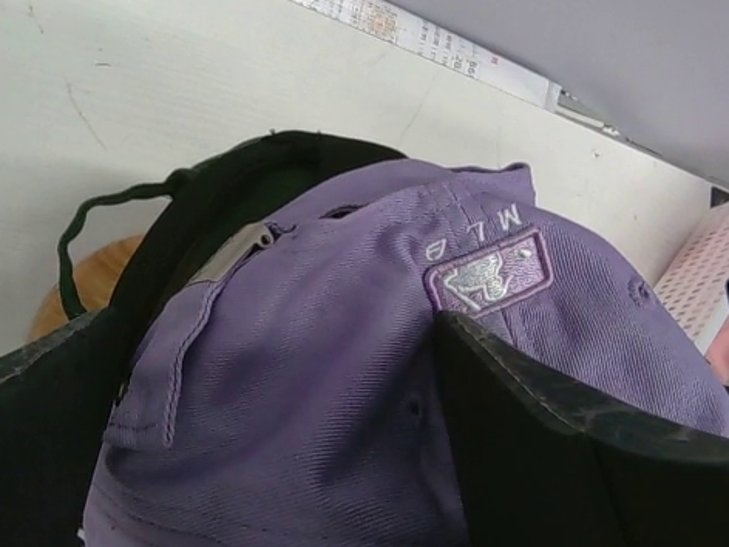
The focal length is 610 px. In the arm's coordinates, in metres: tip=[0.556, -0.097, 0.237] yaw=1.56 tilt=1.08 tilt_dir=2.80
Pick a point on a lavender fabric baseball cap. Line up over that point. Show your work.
Lavender fabric baseball cap: at (275, 482)
Spot straight below the gripper: (275, 324)
Error right in the image ~ -0.012 m
Error up in the image ~ -0.031 m
Image right, in the arm's axes = (cos(yaw), sin(yaw)) = (cos(1.56), sin(1.56)) = (0.011, 1.000)
Image up, in the arm's axes = (-sin(yaw), cos(yaw)) = (-1.000, 0.011)
Move = error right * image right + error up * image up = -0.012 * (0.011, 1.000) + (-0.031) * (-1.000, 0.011) = (0.031, -0.012) m
Target = tip + move = (0.556, -0.097) + (0.031, -0.012) = (0.587, -0.109) m
Length of the move = sqrt(0.031**2 + (-0.012)**2) = 0.033 m
Lined up to begin with (within 0.02 m)? 0.033 >= 0.02, so no
